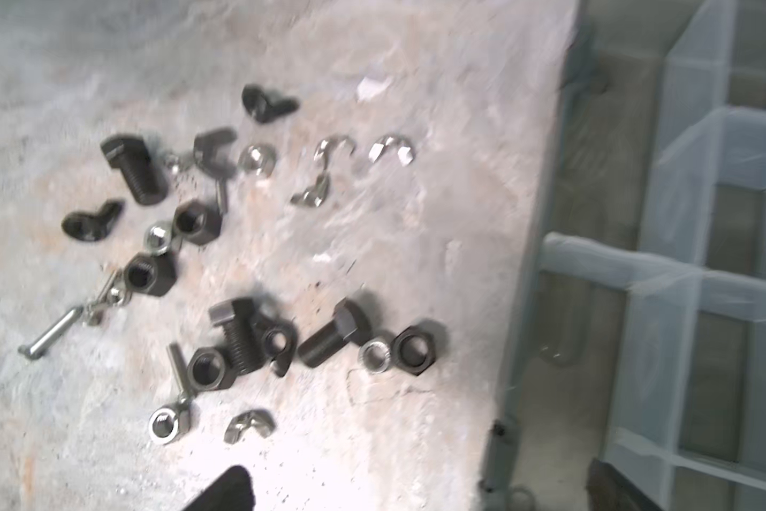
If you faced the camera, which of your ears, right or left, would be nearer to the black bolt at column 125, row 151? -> right
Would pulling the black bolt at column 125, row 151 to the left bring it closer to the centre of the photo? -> no
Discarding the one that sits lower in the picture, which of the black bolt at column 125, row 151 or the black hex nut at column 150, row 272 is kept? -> the black bolt
